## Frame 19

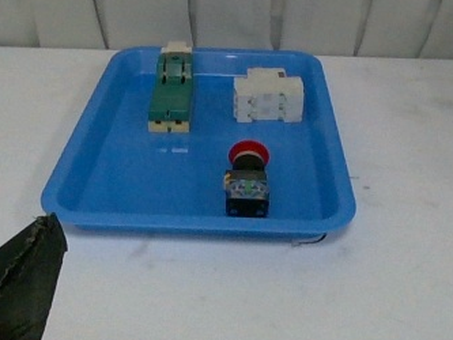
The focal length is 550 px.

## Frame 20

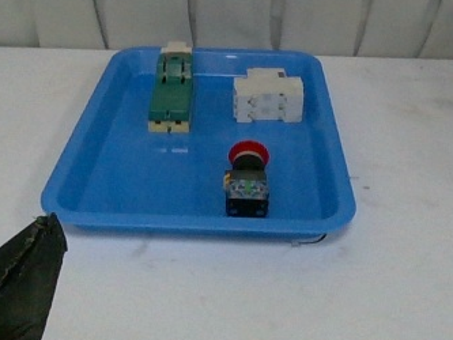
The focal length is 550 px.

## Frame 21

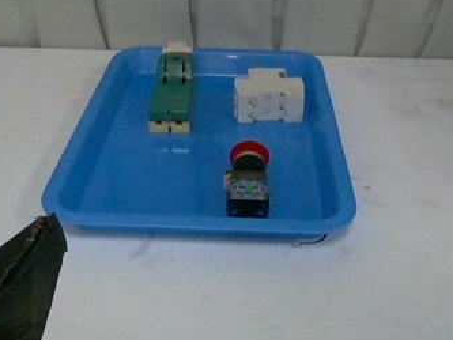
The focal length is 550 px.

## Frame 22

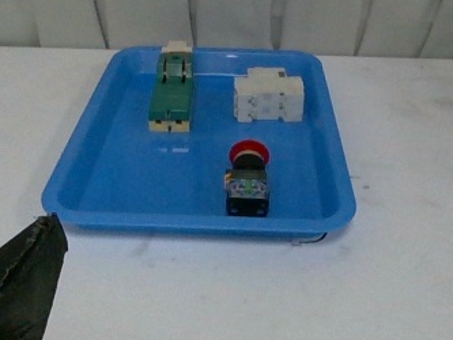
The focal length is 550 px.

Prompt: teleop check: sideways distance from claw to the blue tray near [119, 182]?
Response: left by 0.110 m

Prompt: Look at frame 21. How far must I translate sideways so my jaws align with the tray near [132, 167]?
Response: left by 0.100 m

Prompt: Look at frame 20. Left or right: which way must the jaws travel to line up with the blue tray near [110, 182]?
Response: left

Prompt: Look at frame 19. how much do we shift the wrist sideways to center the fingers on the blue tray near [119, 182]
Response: left by 0.110 m

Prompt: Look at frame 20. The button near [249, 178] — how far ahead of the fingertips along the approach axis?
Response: about 0.301 m

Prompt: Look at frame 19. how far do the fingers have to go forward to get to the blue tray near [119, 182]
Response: about 0.335 m

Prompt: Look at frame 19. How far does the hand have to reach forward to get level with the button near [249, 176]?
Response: about 0.305 m

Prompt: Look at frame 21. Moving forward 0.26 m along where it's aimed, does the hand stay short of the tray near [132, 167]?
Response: yes

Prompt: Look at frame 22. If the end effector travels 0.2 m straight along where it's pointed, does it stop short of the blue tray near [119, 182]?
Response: yes

